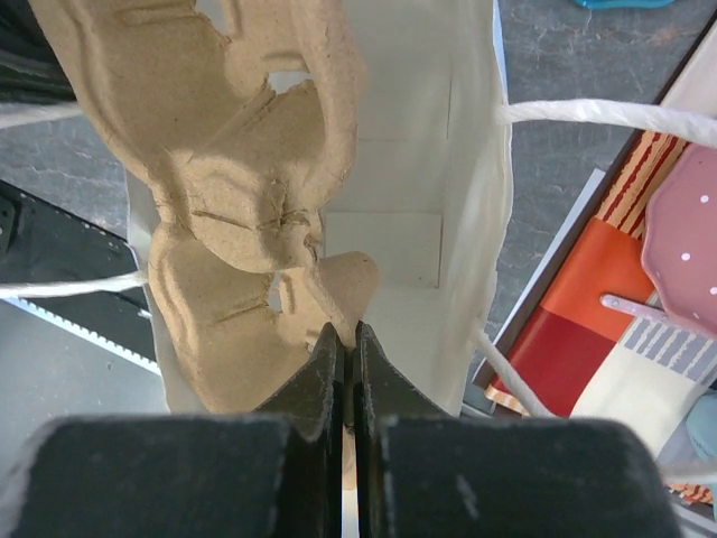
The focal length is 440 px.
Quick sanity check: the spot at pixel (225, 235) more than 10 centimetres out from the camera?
yes
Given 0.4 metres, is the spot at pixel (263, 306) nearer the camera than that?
yes
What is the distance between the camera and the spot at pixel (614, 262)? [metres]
0.394
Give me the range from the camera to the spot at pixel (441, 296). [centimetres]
42.0
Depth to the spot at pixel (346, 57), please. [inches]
4.0
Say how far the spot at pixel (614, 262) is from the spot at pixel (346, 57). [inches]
14.9
